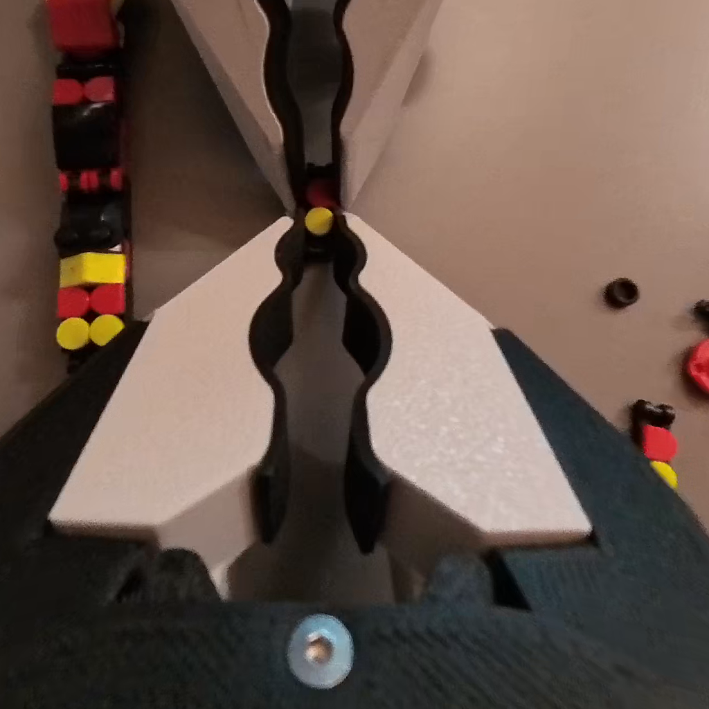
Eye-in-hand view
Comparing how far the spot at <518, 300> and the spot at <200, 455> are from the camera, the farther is the spot at <518, 300>.
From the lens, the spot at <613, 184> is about 16.1 cm away.
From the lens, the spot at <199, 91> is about 15.4 cm away.
